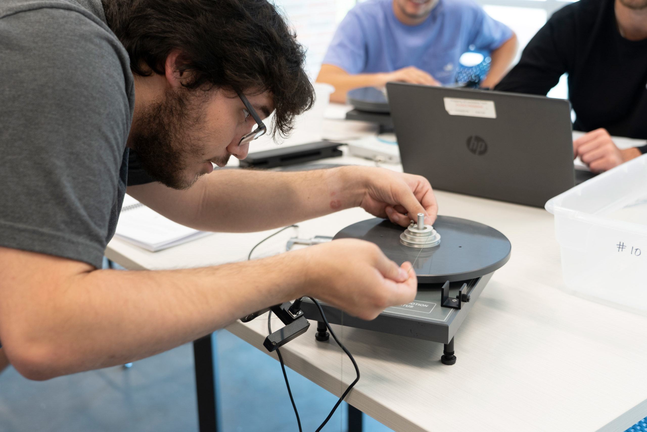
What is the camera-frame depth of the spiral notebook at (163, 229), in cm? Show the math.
Edge pixels: (124, 195), (210, 234)
Physical size across the line of sight ≈ 20.3 cm
Size in the image = sqrt((210 - 124)^2 + (234 - 195)^2) = 94 px
Focal length ≈ 530 px
Depth = focal length * physical size / size in the image = 530 * 20.3 / 94 = 114.5 cm
